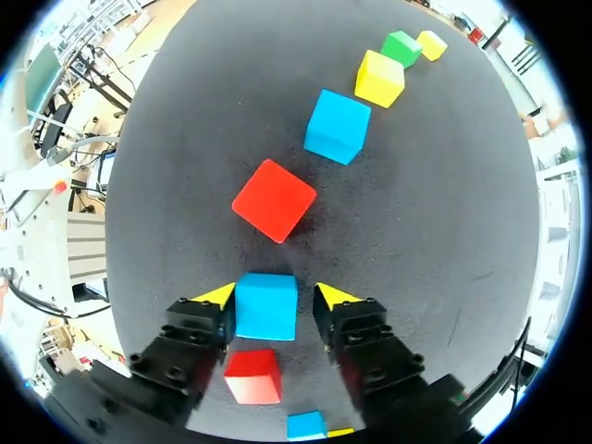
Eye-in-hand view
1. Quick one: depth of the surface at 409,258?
Roughly 11.3 centimeters.
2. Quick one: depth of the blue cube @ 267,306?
Roughly 8.5 centimeters from the viewpoint.
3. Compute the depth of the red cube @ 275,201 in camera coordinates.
Estimated at 8.8 centimeters.
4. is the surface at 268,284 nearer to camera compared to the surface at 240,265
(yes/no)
Yes
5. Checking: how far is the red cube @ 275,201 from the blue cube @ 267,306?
Best guess: 4.9 centimeters.
